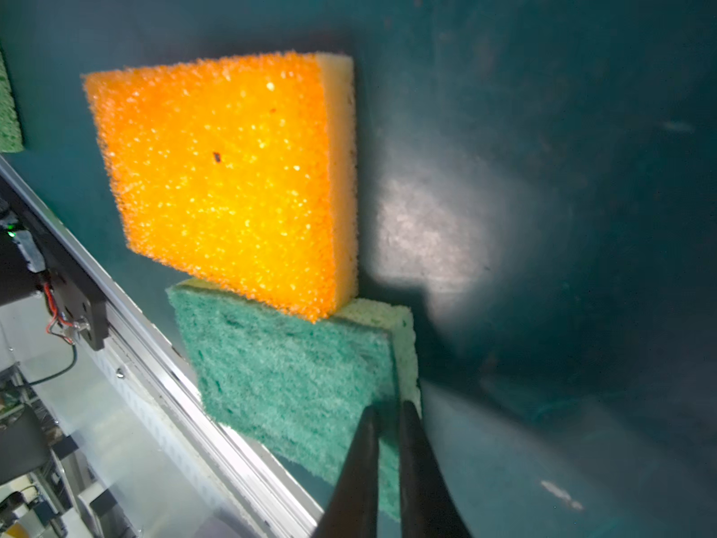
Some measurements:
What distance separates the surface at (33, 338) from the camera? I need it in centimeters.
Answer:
47.9 centimeters from the camera.
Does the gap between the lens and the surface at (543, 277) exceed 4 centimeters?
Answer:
Yep
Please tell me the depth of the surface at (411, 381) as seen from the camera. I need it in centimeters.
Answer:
The camera is 9.5 centimeters from the surface at (411, 381).
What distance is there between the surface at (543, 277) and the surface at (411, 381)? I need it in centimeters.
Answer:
Estimated: 4.8 centimeters.
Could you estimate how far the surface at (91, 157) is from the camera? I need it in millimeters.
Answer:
I'd say 196 millimeters.
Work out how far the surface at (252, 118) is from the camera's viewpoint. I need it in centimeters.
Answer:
Roughly 7.6 centimeters.
